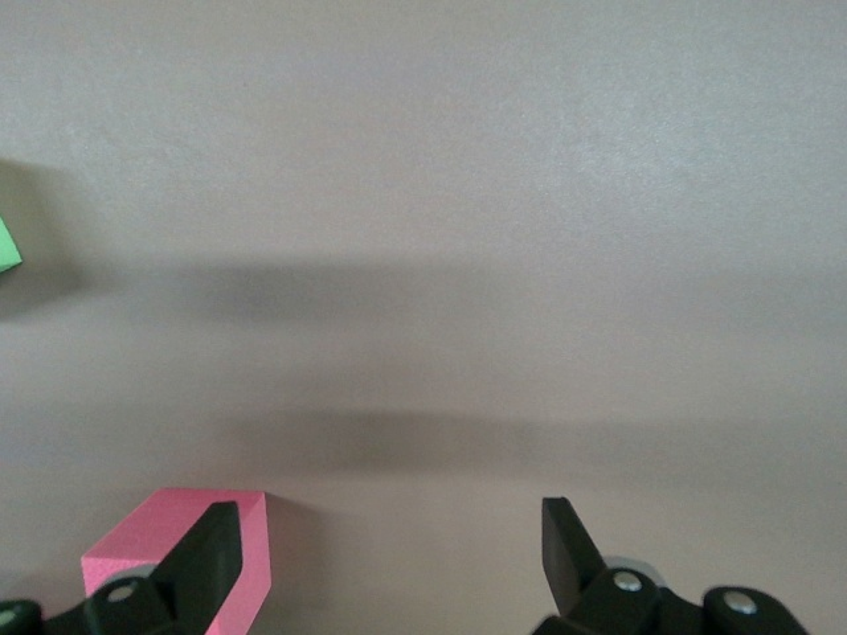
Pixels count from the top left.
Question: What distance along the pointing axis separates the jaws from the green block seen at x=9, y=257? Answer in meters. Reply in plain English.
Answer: The forward distance from the fingertips along the approach axis to the green block seen at x=9, y=257 is 0.100 m.

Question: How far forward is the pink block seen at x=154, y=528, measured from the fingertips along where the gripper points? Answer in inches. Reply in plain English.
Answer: The approach-axis offset between the TCP and the pink block seen at x=154, y=528 is 3.0 in.

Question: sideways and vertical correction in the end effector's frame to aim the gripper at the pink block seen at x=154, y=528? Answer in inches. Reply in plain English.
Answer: To center the pink block seen at x=154, y=528 on the tool axis, the gripper moves 4.7 in to the left and 2.0 in down.

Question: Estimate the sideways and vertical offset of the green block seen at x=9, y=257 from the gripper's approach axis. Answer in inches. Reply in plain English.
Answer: Aligning the claw with the green block seen at x=9, y=257 in the tool frame takes 7.7 in to the left and 3.1 in up.

